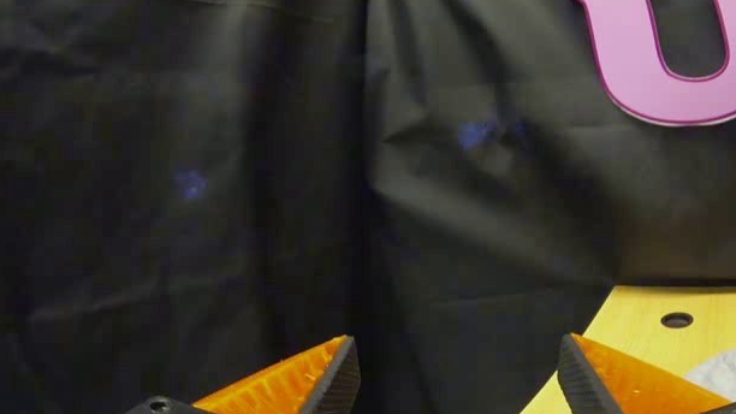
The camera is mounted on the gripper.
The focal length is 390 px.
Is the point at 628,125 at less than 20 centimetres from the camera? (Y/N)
N.
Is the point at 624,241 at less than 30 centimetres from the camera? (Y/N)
N.
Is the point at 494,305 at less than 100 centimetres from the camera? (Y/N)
Y.
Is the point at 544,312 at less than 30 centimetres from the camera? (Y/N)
N.
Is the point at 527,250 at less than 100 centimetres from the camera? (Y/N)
Y.
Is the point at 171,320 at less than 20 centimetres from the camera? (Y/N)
N.
